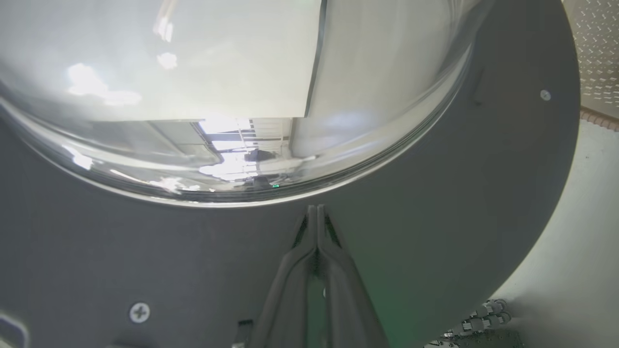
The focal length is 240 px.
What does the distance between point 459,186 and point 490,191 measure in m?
0.02

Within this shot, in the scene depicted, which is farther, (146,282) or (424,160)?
(424,160)

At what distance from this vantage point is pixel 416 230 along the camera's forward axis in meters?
0.13

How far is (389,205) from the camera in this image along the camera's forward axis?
0.13 m

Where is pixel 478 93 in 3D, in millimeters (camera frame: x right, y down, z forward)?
(112, -53, 153)

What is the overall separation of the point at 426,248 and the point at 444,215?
20mm

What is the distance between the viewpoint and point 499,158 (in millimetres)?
140

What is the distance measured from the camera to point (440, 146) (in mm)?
140

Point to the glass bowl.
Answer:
(193, 97)

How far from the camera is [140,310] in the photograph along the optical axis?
0.11 metres

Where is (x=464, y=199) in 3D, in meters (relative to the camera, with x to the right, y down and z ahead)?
(0.087, 0.014, 0.131)

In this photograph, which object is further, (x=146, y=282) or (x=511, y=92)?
(x=511, y=92)

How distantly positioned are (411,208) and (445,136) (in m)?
0.05

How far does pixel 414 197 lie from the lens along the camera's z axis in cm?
12.9

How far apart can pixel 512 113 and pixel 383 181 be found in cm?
10.3

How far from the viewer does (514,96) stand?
15.4 centimetres

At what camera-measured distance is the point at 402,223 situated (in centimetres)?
12.9
